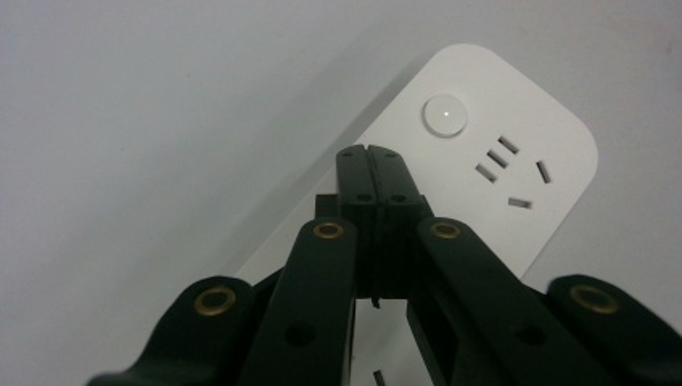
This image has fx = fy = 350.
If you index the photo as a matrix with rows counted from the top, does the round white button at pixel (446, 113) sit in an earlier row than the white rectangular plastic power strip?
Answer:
yes
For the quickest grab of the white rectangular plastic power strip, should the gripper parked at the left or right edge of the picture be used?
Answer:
right
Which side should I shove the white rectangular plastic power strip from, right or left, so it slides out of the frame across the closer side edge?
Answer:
left
